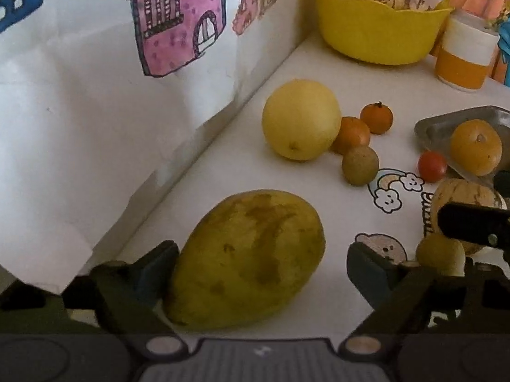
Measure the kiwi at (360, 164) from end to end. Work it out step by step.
Actual size ≈ 2.7 cm
Edge pixels: (360, 145), (360, 186)
Apparent size = 186 - 145 = 41 px
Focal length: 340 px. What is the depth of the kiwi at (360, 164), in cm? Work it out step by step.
Depth = focal length * actual size / apparent size = 340 * 2.7 / 41 = 22.4 cm
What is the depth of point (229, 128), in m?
0.268
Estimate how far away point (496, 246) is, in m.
0.117
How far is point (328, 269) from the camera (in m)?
0.168
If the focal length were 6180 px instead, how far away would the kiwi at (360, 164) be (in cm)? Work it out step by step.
Depth = focal length * actual size / apparent size = 6180 * 2.7 / 41 = 407.0 cm
